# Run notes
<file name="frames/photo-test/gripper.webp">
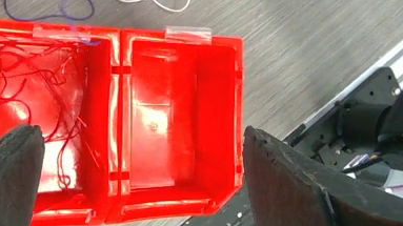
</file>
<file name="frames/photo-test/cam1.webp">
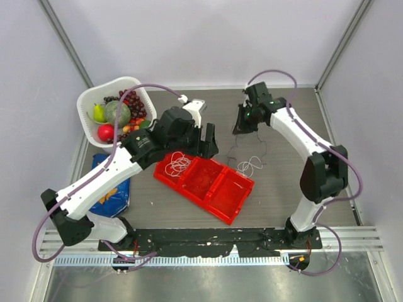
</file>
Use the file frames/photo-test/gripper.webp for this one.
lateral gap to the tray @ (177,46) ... right 2.9cm
